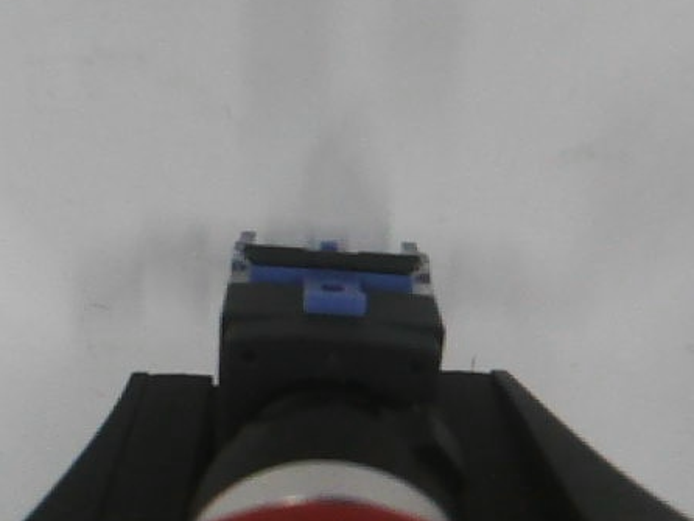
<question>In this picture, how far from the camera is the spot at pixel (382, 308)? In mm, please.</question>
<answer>about 112 mm</answer>
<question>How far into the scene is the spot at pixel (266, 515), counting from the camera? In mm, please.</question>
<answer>about 69 mm</answer>
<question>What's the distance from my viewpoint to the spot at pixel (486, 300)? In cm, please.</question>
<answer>about 16 cm</answer>
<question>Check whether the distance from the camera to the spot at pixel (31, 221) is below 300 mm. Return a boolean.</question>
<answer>true</answer>
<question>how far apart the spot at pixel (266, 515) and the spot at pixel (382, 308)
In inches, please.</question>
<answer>about 2 in</answer>
